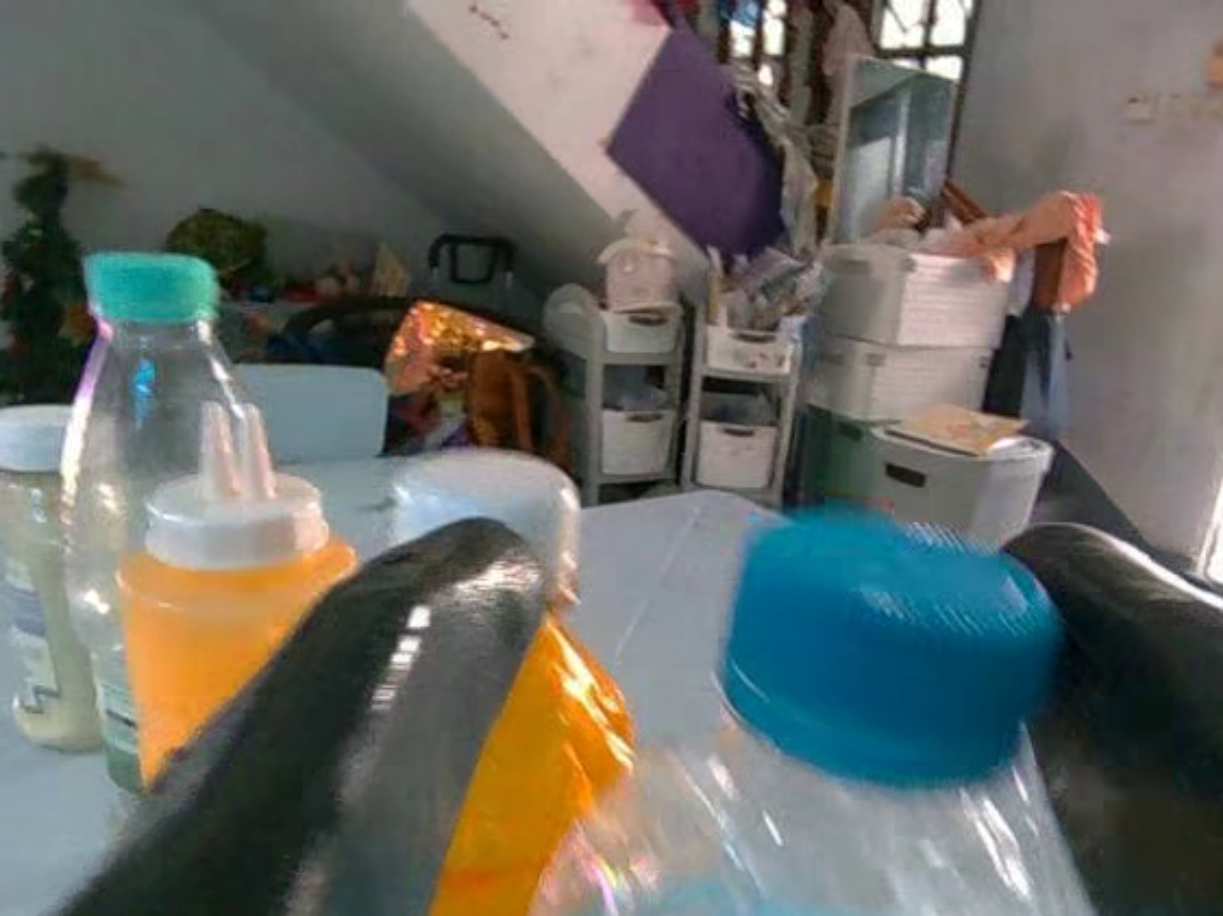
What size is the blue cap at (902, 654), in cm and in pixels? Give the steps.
Real span: about 2.9 cm
Edge pixels: (733, 618), (1050, 687)
Span in pixels = sqrt((1050 - 733)^2 + (687 - 618)^2) = 324 px
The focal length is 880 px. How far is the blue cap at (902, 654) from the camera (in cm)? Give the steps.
Distance = focal length * real span / span in pixels = 880 * 2.9 / 324 = 7.9 cm
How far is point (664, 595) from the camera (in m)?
0.573
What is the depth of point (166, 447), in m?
0.247
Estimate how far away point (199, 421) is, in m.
0.248
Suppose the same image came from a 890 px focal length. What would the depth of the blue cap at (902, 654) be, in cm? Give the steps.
Distance = focal length * real span / span in pixels = 890 * 2.9 / 324 = 8.0 cm
